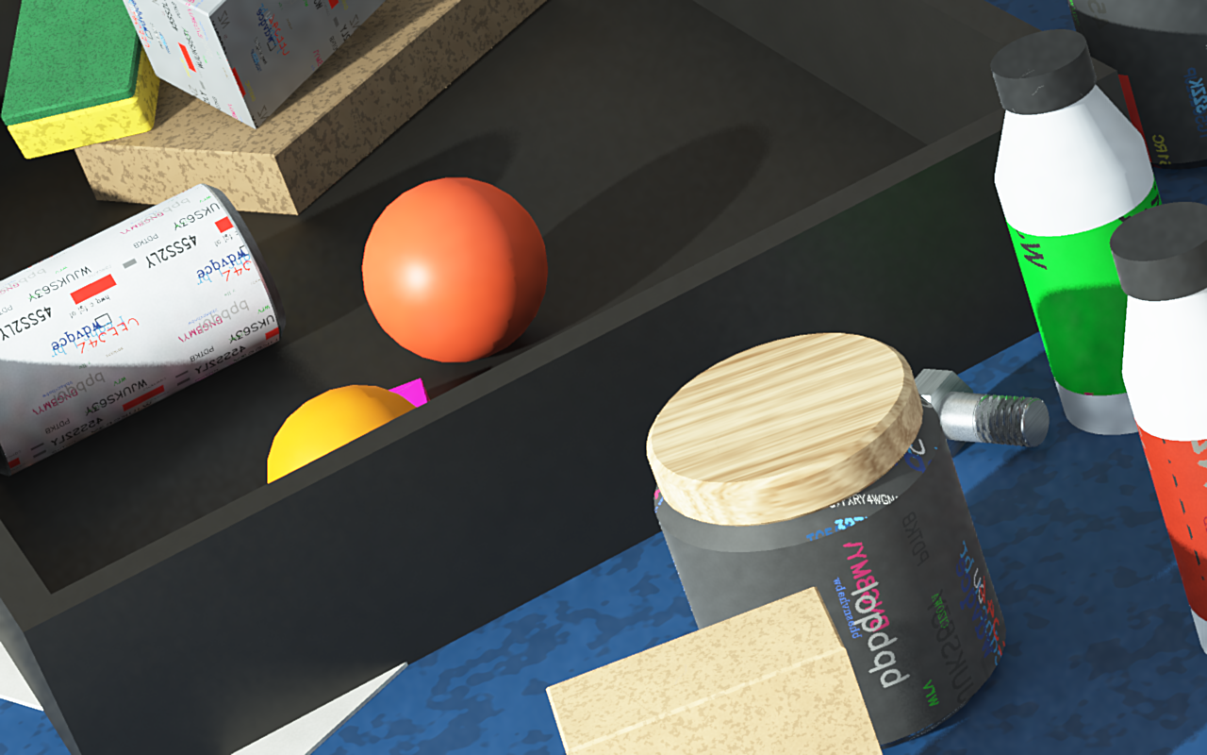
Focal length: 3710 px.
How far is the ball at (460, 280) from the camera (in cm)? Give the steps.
True size ≈ 6.6 cm
Opposite edges: (414, 188), (496, 352)
Size in the image = √((496 − 414)² + (352 − 188)²) = 183 px
Depth = focal length × true size ÷ size in the image = 3710 × 6.6 ÷ 183 = 133.8 cm
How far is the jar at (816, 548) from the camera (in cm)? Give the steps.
True size ≈ 8.4 cm
Opposite edges: (686, 592), (965, 499)
Size in the image = √((965 − 686)² + (592 − 499)²) = 294 px
Depth = focal length × true size ÷ size in the image = 3710 × 8.4 ÷ 294 = 106.0 cm
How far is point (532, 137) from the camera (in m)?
1.50
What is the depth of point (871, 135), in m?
1.40
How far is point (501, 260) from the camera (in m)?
1.31
